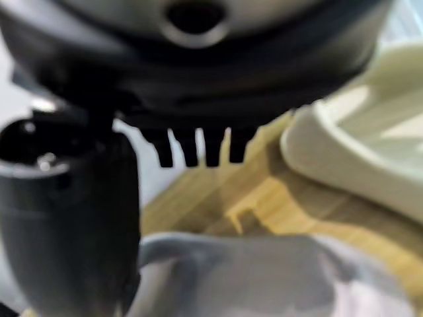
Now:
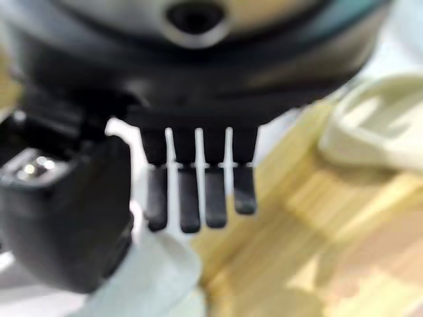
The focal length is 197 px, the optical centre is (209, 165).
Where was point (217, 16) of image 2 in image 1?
on the gripper
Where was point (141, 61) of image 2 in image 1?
on the gripper
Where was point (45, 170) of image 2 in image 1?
moved
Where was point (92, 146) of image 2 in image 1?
on the gripper
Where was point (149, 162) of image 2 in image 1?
moved
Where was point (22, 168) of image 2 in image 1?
moved
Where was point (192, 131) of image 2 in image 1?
on the gripper
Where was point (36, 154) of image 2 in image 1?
moved
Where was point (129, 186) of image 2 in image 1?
on the gripper
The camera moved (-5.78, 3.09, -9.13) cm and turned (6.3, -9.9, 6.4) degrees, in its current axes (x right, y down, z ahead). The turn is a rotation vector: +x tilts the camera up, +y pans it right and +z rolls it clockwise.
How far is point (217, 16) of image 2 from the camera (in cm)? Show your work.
In image 1: it moves with the camera, so can't triangulate
Depth by eye ≈ 4.1 cm
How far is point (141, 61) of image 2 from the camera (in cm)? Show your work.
In image 1: it moves with the camera, so can't triangulate
Depth by eye ≈ 4.6 cm
